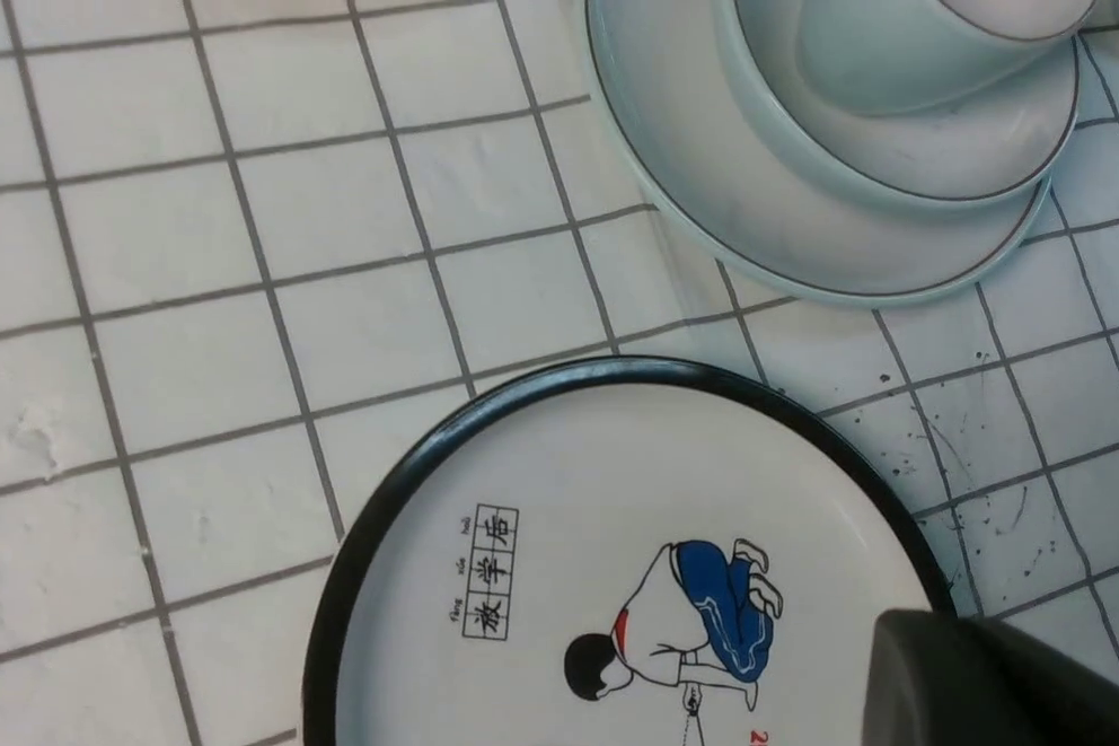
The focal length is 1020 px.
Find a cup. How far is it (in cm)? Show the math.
Location: (892, 54)
Opposite edges: (796, 57), (1039, 57)
Span in the image = 1039 - 796 = 243 px
Real span ≈ 7.3 cm
Distance from the camera = focal length · real span / span in the image = 1020 · 7.3 / 243 = 30.6 cm
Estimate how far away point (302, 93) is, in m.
0.302
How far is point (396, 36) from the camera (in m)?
0.315
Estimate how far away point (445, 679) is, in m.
0.268
